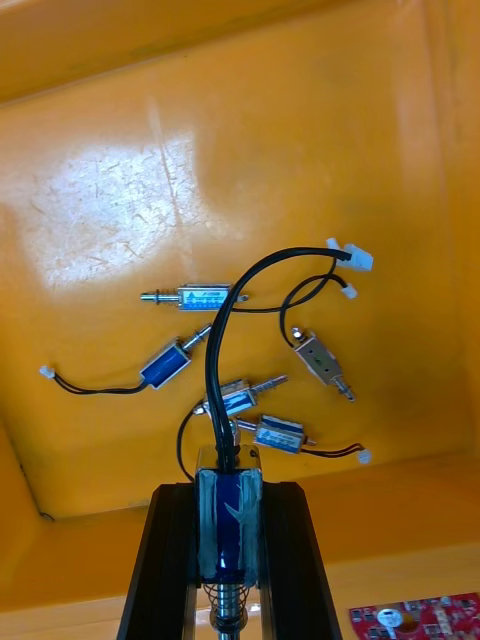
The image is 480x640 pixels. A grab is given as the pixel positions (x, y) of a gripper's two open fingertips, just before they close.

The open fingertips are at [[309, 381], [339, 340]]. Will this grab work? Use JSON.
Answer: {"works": true}

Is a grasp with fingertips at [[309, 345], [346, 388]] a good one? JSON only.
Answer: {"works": false, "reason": "too_narrow"}

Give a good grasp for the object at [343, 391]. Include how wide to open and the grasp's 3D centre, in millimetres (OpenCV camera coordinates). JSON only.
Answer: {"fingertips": [[305, 386], [351, 347]], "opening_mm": 37, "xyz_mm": [60, 35, 240]}

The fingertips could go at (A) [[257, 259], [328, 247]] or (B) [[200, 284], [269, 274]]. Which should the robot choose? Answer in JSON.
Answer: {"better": "B", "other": "misses"}

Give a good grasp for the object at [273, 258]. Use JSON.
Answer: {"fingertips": [[256, 258], [261, 306]]}

